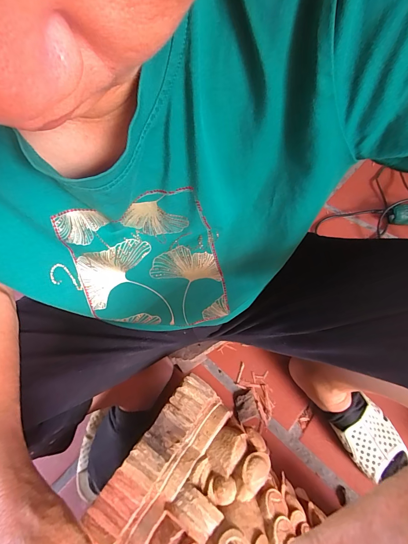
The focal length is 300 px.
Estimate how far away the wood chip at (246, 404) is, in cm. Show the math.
Edges: (240, 390), (250, 421)
Real span ~ 5.9 cm
Span in pixels = sqrt((250 - 240)**2 + (421 - 390)**2) = 33 px
Distance from the camera = focal length * real span / span in pixels = 300 * 5.9 / 33 = 53.6 cm
